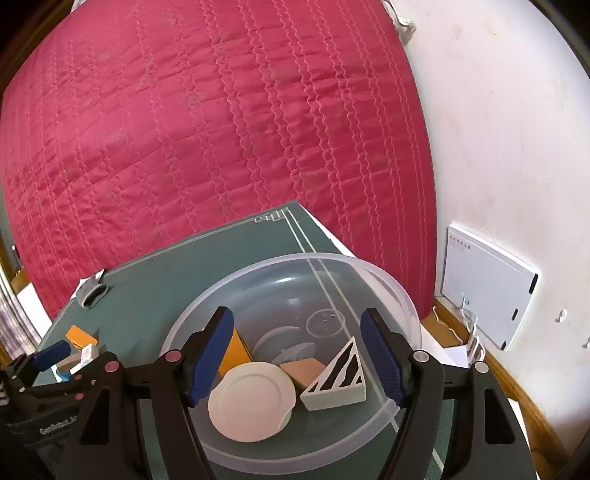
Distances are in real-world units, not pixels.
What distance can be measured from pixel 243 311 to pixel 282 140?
0.452 m

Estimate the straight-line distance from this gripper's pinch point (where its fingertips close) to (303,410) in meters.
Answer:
0.079

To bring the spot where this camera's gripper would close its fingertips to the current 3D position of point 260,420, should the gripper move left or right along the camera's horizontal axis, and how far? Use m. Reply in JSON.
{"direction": "left", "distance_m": 0.024}

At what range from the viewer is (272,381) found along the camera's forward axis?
0.143 meters

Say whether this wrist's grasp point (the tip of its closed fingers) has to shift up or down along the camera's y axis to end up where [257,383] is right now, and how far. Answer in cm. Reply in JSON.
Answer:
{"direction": "down", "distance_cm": 6.0}

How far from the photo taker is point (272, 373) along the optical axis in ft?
0.487

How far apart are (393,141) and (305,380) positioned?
67.1 centimetres

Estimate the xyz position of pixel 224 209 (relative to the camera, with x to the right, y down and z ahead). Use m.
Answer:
(-0.186, -0.107, 0.571)

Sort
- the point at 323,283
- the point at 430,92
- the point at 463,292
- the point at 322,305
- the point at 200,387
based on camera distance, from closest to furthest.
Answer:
the point at 200,387 → the point at 322,305 → the point at 323,283 → the point at 430,92 → the point at 463,292

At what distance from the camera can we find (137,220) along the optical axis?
0.524 meters

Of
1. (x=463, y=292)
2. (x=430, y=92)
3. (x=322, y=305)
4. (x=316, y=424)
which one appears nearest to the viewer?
(x=316, y=424)

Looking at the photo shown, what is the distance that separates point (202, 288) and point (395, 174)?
0.609m

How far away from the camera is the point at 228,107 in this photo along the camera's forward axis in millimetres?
472

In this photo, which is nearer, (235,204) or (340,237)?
(235,204)

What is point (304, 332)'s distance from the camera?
0.668 ft

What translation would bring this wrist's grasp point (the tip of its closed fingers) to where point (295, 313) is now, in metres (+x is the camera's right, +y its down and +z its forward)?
(-0.001, 0.029, 0.101)

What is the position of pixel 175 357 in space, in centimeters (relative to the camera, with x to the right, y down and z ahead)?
(-4.5, 4.0, 7.0)

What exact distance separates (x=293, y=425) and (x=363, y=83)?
0.730 meters

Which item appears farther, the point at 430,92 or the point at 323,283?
the point at 430,92

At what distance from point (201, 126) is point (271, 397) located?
578 millimetres

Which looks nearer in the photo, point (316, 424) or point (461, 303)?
point (316, 424)

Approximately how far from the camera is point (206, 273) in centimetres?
36.3

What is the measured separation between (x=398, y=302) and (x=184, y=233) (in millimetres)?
563

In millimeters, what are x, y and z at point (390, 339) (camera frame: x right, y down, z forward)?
(39, 37, 82)

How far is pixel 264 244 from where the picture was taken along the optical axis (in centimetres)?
40.2

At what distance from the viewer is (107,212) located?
48.8 cm

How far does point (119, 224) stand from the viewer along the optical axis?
511 mm
